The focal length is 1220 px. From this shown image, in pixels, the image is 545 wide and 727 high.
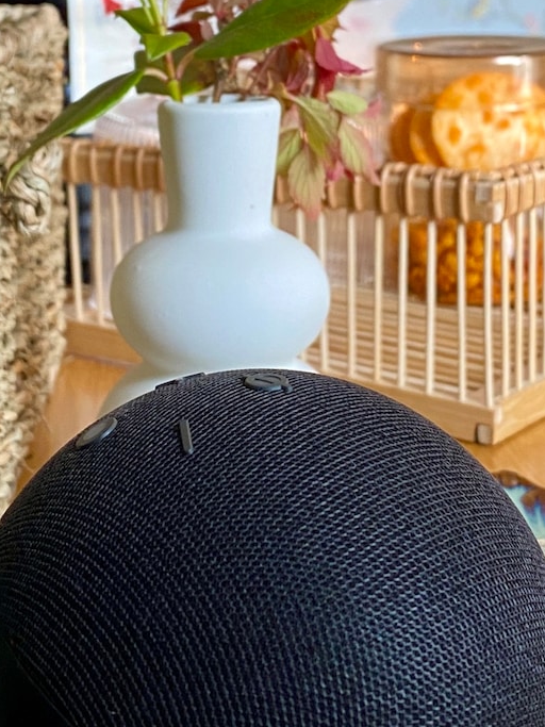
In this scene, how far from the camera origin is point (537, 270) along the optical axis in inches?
29.8

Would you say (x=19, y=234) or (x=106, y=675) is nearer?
(x=106, y=675)

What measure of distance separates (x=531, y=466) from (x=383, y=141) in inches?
12.8

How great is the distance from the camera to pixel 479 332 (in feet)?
2.54

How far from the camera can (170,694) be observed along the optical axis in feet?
0.83

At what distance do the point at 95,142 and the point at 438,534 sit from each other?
0.54 metres

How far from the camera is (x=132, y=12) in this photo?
0.52m

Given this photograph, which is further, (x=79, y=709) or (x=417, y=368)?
(x=417, y=368)

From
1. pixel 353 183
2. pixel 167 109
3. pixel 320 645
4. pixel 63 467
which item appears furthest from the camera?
pixel 353 183

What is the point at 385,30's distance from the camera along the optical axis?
9.87ft

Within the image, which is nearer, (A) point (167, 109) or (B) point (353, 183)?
(A) point (167, 109)

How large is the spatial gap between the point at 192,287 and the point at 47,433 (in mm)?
218

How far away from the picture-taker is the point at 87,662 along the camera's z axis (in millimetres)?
259

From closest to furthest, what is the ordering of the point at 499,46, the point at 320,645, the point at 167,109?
the point at 320,645, the point at 167,109, the point at 499,46

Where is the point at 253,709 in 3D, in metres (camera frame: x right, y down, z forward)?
(0.00, 0.07, 0.25)

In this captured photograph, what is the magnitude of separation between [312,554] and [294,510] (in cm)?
1

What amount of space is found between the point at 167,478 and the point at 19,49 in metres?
0.35

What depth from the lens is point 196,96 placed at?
0.56 m

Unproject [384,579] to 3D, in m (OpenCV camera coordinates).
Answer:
(0.02, 0.04, 0.26)

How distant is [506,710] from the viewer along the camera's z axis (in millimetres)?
269

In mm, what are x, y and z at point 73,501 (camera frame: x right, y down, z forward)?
(-45, 31, 284)

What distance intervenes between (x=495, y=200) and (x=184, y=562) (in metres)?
0.43

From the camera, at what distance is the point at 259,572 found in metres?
0.26
